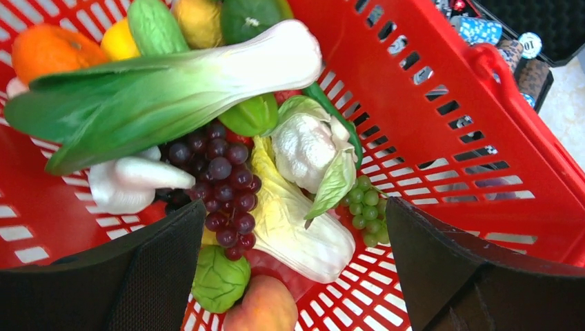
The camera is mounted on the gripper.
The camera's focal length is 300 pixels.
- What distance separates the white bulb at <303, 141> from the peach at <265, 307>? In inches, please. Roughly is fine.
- 7 in.
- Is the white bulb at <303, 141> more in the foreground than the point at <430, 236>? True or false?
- False.
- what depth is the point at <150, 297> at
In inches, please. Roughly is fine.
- 4 in.
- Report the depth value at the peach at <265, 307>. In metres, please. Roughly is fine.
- 0.30 m.
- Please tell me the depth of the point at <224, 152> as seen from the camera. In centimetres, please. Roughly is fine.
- 28 cm.
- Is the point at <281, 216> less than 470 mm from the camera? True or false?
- True.
